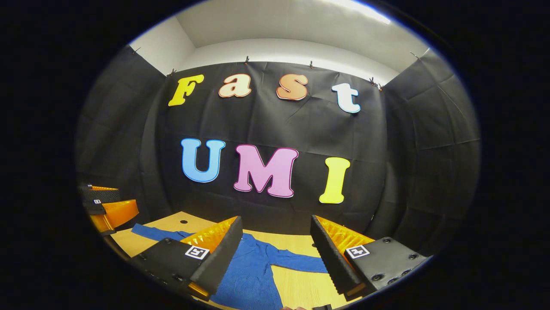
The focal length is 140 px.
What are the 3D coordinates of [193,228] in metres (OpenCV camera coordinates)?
(-0.515, 0.492, 0.635)

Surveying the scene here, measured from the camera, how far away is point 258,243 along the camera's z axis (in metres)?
0.605

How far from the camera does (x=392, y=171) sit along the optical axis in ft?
2.084

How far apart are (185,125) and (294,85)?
2.468 ft

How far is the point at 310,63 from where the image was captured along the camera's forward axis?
2.268 feet

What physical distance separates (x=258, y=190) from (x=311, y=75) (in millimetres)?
858

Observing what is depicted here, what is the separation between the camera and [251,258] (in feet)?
1.498

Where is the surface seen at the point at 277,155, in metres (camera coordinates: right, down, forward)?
(0.006, -0.020, 0.722)

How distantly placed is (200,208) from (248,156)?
0.536 meters

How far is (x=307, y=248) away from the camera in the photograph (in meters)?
0.576

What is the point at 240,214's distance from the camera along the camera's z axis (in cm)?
76.1

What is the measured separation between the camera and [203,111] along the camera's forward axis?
74.5 centimetres

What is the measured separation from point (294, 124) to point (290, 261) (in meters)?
0.785

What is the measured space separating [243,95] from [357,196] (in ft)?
3.183

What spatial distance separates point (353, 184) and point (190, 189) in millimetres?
1025

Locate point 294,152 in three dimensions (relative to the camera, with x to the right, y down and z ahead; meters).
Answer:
(0.096, -0.037, 0.715)

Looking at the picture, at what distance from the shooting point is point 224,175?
29.69 inches

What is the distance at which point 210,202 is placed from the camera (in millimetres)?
769
